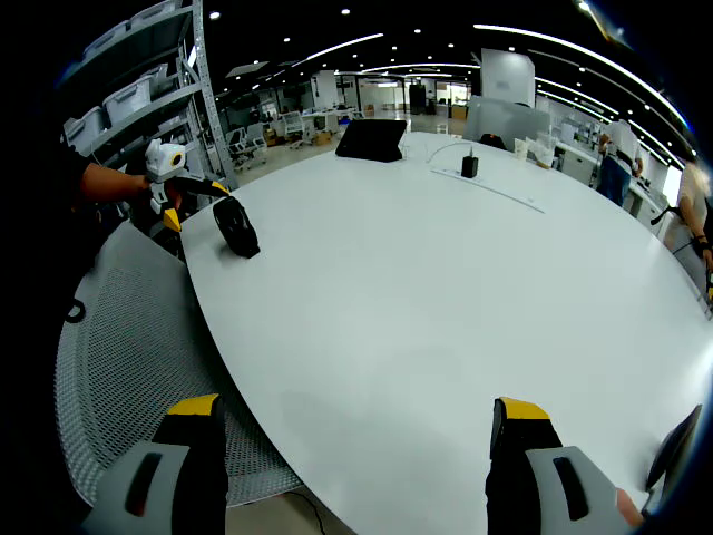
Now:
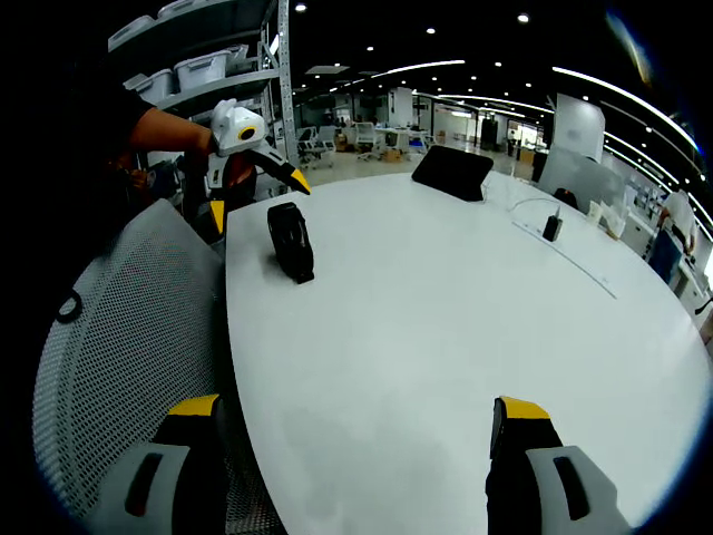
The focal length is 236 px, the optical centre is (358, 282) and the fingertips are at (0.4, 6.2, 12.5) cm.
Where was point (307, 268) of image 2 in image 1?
[253, 244]
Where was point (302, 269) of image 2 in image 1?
[249, 246]
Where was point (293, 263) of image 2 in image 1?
[240, 243]
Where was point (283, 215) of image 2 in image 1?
[226, 207]
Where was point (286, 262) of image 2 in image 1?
[235, 244]
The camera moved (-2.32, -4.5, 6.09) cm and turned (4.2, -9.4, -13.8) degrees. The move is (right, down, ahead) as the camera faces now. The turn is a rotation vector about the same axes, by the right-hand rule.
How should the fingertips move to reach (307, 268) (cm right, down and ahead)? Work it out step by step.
Match in image 1: (253, 244)
Lens distortion: too large to triangulate
Estimated depth ≈ 30.0 cm
Right of the camera = (x - centre x) * depth / focal length = (307 - 358) * 30.0 / 236 = -6.5 cm
Down from the camera = (y - centre y) * depth / focal length = (268 - 282) * 30.0 / 236 = -1.8 cm
Offset = (right, down, depth) - fingertips = (-6.5, -1.8, 30.0) - (0.4, 6.2, 12.5) = (-6.9, -8.0, 17.5) cm
Between the fingers? no
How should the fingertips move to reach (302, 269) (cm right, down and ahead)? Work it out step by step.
Match in image 1: (249, 246)
Lens distortion: too large to triangulate
Estimated depth ≈ 29.7 cm
Right of the camera ≈ -7.2 cm
Down from the camera ≈ -1.7 cm
Offset = (right, down, depth) - fingertips = (-7.2, -1.7, 29.7) - (0.4, 6.2, 12.5) = (-7.6, -7.9, 17.2) cm
Between the fingers? no
